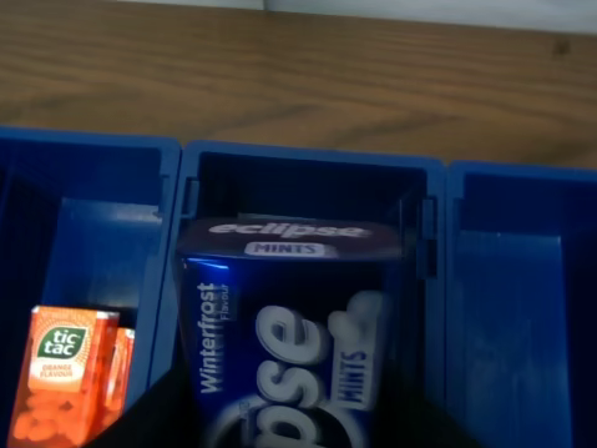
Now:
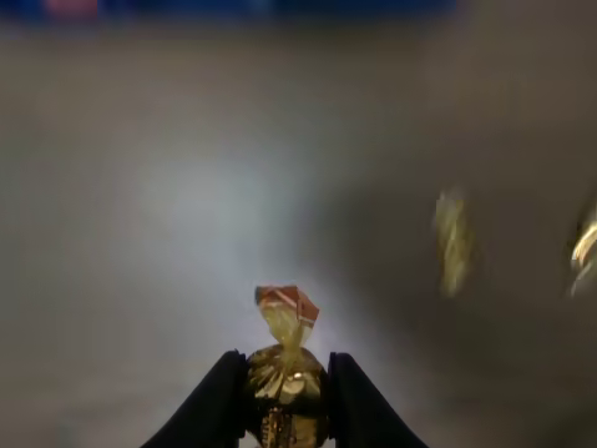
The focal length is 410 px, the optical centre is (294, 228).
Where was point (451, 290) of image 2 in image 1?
out of view
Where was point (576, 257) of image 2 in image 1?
out of view
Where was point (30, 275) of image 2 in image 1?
out of view
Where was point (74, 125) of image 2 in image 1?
out of view
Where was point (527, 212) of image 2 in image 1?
out of view
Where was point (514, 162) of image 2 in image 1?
out of view
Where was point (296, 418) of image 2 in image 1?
moved
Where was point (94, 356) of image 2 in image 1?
out of view
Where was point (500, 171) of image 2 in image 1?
out of view
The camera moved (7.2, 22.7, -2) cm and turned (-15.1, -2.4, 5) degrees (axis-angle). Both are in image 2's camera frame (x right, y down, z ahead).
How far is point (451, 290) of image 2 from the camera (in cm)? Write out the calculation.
Same point in image 1: out of view, so can't triangulate
Depth ≈ 25.1 cm
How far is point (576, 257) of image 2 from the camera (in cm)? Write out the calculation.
Same point in image 1: out of view, so can't triangulate
Depth ≈ 24.5 cm
